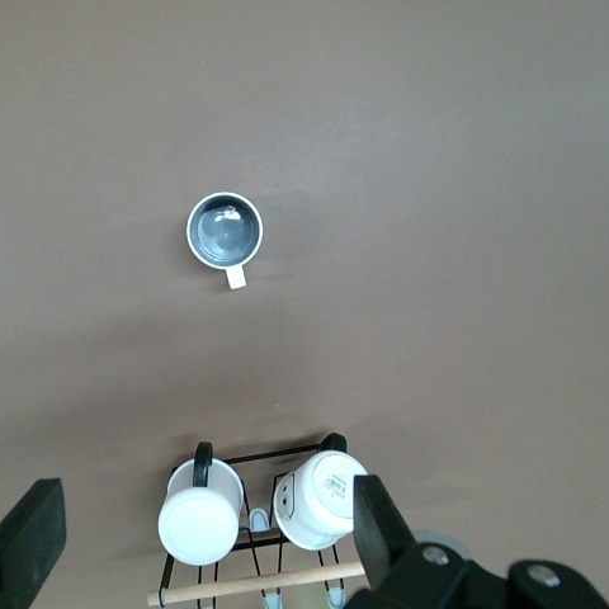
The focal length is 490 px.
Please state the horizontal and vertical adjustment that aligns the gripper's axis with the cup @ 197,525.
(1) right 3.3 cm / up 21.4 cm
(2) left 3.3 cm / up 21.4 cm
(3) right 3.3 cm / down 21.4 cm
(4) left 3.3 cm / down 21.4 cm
4
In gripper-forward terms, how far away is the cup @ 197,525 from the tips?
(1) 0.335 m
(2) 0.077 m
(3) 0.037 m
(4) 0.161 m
1
